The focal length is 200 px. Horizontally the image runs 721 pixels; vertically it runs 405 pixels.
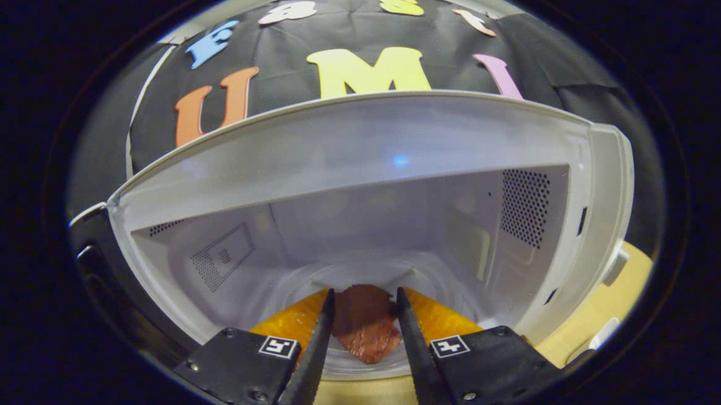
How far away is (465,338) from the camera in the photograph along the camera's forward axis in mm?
58

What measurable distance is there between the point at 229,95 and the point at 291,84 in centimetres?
19.0

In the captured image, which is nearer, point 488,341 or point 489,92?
point 488,341

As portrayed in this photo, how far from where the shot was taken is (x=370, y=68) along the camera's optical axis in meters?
0.46

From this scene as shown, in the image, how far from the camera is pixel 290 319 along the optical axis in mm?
95

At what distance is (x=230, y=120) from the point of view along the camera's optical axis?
419mm

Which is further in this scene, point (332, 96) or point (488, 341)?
point (332, 96)

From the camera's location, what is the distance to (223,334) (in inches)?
2.15

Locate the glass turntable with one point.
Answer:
(357, 364)

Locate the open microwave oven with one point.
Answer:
(357, 189)

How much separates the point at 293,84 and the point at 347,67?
0.550 ft

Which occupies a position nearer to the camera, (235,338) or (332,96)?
(235,338)

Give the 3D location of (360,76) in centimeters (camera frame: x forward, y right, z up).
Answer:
(46.6, 0.1, 41.3)

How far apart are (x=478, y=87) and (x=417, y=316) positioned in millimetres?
729

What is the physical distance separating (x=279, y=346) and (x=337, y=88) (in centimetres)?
59.2

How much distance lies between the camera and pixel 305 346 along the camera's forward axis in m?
0.07

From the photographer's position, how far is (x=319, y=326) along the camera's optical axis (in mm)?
91

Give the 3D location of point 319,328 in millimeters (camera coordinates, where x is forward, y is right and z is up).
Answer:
(89, -23, -80)

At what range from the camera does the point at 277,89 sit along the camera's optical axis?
0.44 meters
